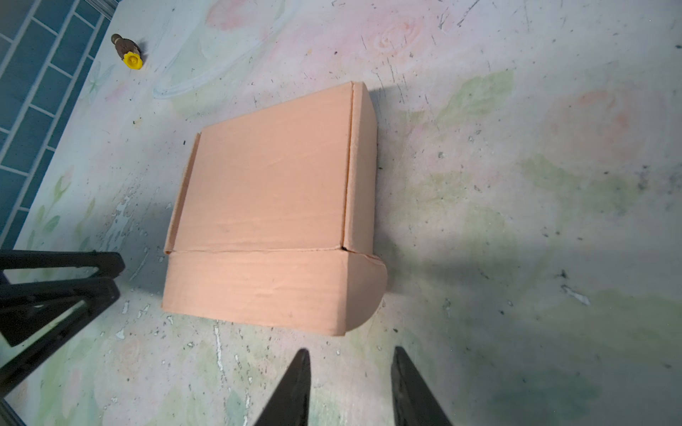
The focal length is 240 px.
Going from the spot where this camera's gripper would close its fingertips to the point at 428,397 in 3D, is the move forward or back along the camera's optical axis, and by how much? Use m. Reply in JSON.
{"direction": "back", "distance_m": 0.025}

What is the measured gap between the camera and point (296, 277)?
0.431ft

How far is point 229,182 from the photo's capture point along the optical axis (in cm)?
17.5

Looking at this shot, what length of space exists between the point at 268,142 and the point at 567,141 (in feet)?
0.598

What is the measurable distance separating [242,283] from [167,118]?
30.1 cm

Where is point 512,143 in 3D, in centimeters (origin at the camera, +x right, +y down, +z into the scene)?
(10.1, -4.5, 14.6)

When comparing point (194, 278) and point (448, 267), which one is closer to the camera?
point (448, 267)

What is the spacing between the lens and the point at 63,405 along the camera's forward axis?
0.259 meters

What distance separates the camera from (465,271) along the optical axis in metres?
0.139

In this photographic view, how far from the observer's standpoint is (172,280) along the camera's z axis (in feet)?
0.572

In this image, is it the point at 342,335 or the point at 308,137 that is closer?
the point at 342,335

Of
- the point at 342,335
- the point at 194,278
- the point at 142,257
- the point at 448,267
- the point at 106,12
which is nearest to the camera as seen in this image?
the point at 342,335

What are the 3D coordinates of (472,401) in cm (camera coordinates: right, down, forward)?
(6.4, 8.6, 12.3)

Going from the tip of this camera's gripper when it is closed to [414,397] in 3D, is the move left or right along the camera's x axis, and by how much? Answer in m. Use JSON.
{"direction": "right", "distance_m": 0.020}

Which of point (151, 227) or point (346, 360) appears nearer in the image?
point (346, 360)

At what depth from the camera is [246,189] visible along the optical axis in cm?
16.6

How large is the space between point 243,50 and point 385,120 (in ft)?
0.737

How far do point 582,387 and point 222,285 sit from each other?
194 millimetres

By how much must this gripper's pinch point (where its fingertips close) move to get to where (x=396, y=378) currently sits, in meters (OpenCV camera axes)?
(0.018, 0.000, -0.012)

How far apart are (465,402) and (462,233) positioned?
0.083 metres

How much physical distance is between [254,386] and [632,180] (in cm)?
25.3

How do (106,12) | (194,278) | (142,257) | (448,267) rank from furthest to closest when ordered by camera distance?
(106,12) > (142,257) > (194,278) > (448,267)

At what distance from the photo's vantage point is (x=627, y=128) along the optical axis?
0.126m

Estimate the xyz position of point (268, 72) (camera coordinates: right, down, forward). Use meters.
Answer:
(-0.085, -0.153, 0.260)

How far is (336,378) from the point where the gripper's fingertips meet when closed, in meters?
0.072

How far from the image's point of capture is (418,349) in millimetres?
138

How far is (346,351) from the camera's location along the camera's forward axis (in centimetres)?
15.4
